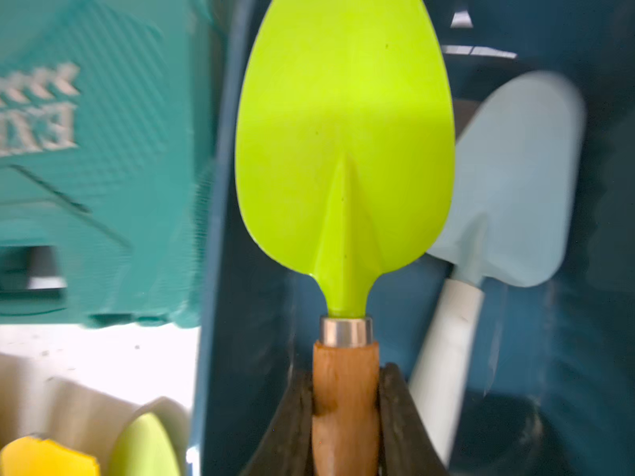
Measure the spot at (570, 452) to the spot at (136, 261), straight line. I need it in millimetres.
213
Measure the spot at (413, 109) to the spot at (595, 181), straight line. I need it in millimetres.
111
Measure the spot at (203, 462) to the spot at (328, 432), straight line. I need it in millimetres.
65
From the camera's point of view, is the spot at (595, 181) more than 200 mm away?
No
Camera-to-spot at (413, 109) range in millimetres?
81
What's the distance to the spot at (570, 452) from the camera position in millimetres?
118
